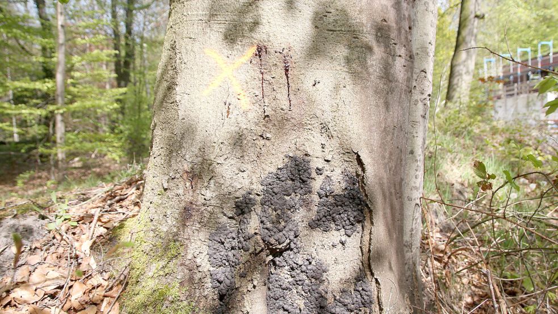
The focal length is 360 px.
Query: For this image, determine the depth of the dark streak on bark at column 260, row 55.
(A) 10.3 inches (B) 17.7 inches (C) 30.4 inches
Result: (C)
Query: Please report the distance between the lens and the yellow painted x mark.
(A) 30.6 inches (B) 21.3 inches
Result: (A)
Query: How far off is the spot at column 275, row 32 from whoever took this picture?
(A) 18.2 inches (B) 30.1 inches (C) 10.9 inches
Result: (B)
Query: In this picture, how far from the camera is the spot at column 331, row 134?
(A) 91.3 inches (B) 30.5 inches (C) 17.7 inches (D) 52.8 inches
Result: (B)
Query: Guess how far the spot at column 167, row 160 is from the lens.
(A) 32.7 inches (B) 50.7 inches
Result: (A)
Query: How far from the camera would you say the spot at column 168, row 214 is?
(A) 19.8 inches (B) 32.1 inches
Result: (B)
Query: How distant is the yellow painted x mark at column 229, row 74 from the dark streak on bark at column 260, row 55?
(A) 2.1 inches (B) 3.1 inches
Result: (B)
